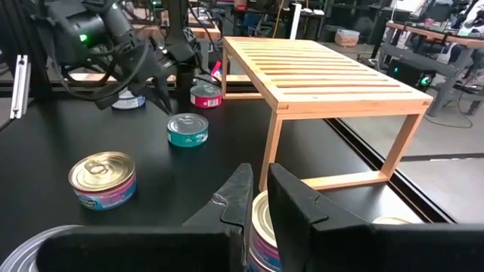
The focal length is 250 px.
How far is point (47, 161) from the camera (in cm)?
41.3
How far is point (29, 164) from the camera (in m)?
0.403
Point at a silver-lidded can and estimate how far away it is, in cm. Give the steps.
Pixel: (187, 127)
Edges: (167, 130), (207, 130)
Size in the image = 207 − 167 = 40 px
Actual size ≈ 7.8 cm
Distance from the camera = focal length × actual size / size in the image = 250 × 7.8 / 40 = 48.8 cm
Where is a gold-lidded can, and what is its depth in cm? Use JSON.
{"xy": [101, 174], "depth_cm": 34.2}
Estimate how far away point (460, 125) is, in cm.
283.3
